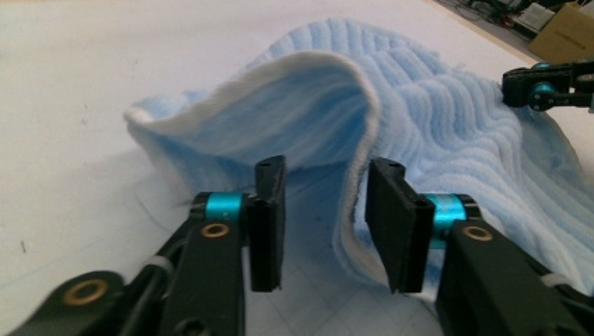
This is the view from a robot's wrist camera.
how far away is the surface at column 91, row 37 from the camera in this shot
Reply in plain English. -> Looking through the camera, the surface at column 91, row 37 is about 20.9 cm away.
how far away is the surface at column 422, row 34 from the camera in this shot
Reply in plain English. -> Looking through the camera, the surface at column 422, row 34 is about 36.6 cm away.
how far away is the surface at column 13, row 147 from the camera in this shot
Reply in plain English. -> Looking through the camera, the surface at column 13, row 147 is about 14.2 cm away.
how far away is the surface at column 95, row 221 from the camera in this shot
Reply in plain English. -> Looking through the camera, the surface at column 95, row 221 is about 13.0 cm away.
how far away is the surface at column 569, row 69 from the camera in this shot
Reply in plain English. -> Looking through the camera, the surface at column 569, row 69 is about 21.4 cm away.
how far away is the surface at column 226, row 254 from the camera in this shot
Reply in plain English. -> Looking through the camera, the surface at column 226, row 254 is about 6.1 cm away.
